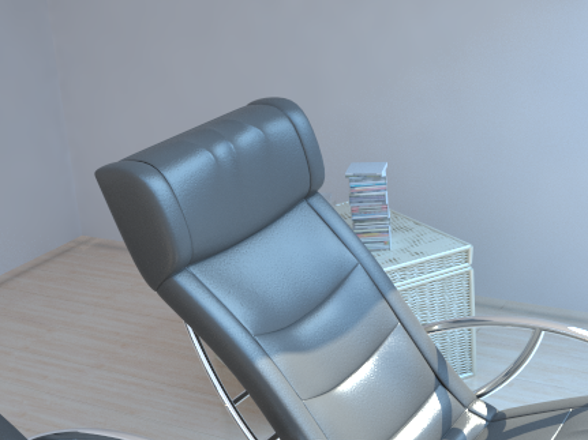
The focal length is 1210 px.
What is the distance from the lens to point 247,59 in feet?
17.4

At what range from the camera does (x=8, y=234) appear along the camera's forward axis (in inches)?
227

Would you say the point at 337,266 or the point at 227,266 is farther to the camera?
the point at 337,266

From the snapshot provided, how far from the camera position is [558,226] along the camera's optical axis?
4.77m

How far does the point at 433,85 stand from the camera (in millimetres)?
4862

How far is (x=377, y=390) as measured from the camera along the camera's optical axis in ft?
10.6

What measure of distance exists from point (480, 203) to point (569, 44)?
29.7 inches

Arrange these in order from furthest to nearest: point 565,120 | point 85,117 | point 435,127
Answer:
point 85,117 → point 435,127 → point 565,120

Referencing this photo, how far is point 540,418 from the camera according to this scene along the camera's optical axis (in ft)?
10.5

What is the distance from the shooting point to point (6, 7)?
561cm

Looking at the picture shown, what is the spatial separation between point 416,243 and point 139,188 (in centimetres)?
170

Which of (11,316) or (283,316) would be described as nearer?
(283,316)

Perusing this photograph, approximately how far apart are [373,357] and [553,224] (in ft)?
5.66

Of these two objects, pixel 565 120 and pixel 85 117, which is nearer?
pixel 565 120

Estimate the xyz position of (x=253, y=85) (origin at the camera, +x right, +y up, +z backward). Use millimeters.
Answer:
(-182, 593, -5331)

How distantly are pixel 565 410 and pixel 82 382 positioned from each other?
6.98 ft

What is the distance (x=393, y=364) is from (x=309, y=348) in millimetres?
293

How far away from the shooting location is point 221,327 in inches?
115

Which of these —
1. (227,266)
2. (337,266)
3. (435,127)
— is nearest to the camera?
(227,266)

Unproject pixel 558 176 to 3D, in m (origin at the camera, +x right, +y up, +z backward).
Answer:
(1.01, 0.17, -4.70)

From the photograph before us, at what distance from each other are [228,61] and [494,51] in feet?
4.14

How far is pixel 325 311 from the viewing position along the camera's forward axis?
128 inches

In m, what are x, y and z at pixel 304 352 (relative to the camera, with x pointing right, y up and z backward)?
(0.03, -0.34, -3.10)
